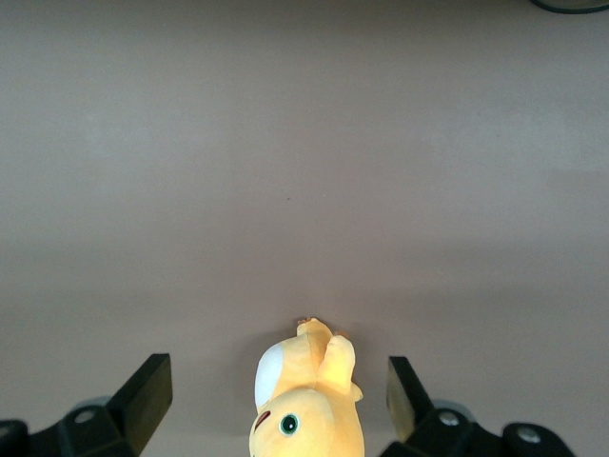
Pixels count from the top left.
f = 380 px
**Question:** Depth to pixel (274,59), please. I need it in metres. Number only.
**Answer:** 0.516

**Question:** Taking depth into account, what's the distance between pixel (181,66) and pixel (250,160) in metres? Number only.
**Answer:** 0.157

**Question:** distance camera pixel (529,228)
I need it in metres. Number only.
**Answer:** 0.541

**Question:** What depth would a depth sensor at the camera report for pixel (250,160) in metres? Number only.
**Answer:** 0.532

**Question:** Estimate the camera's range to pixel (266,30). I need it in metres. Number only.
**Answer:** 0.511

**Question:** What's the depth of pixel (147,349) in this frame in metres? Number only.
**Answer:** 0.575

